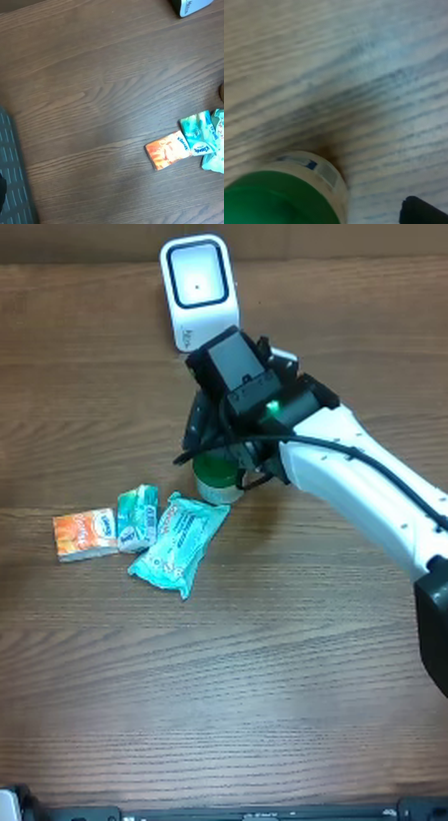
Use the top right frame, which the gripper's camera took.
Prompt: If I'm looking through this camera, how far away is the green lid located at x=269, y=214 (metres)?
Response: 0.086 m

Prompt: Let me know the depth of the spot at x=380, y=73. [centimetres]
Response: 17.0 cm

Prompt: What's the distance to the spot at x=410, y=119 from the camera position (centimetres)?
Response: 17.0 cm

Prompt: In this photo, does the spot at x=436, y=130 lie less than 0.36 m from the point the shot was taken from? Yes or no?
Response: yes

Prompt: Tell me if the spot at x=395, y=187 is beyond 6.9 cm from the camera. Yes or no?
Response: yes

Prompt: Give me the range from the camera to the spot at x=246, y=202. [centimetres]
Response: 8.8 cm

